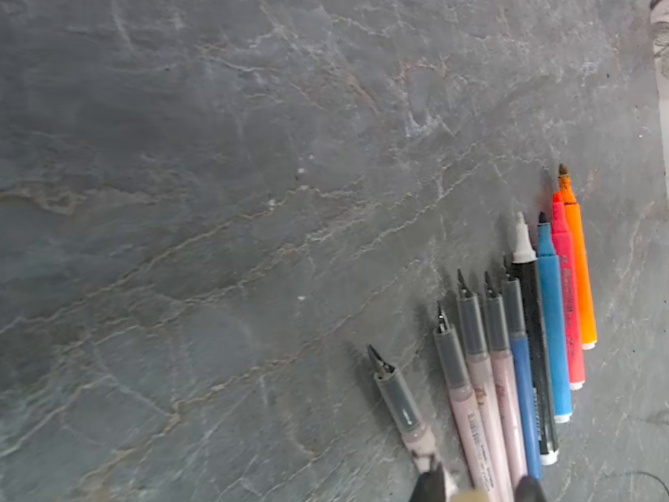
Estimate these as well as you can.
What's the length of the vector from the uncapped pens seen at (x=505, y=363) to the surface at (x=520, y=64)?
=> 17.1 centimetres.
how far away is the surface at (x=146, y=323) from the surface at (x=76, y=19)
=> 7.3 centimetres.
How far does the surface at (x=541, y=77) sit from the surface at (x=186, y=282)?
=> 25.3 centimetres.
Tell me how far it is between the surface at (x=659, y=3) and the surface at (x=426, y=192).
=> 58.1 centimetres.
